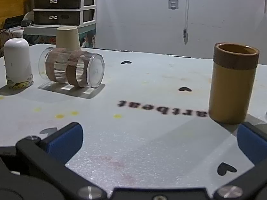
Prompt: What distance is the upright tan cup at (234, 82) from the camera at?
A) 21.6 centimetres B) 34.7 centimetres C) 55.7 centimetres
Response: B)

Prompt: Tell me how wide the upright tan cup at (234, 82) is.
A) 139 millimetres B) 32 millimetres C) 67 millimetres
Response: C)

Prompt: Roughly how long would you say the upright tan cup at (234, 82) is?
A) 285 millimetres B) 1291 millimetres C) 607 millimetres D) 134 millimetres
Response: D)

